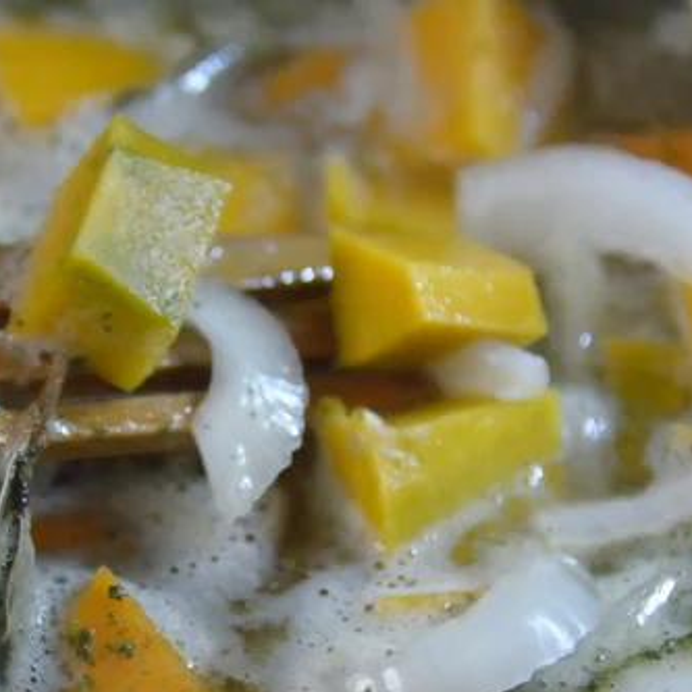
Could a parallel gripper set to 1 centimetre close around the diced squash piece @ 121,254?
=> no
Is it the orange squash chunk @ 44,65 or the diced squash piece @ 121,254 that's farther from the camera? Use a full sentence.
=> Between the orange squash chunk @ 44,65 and the diced squash piece @ 121,254, the more distant from the lens is the orange squash chunk.
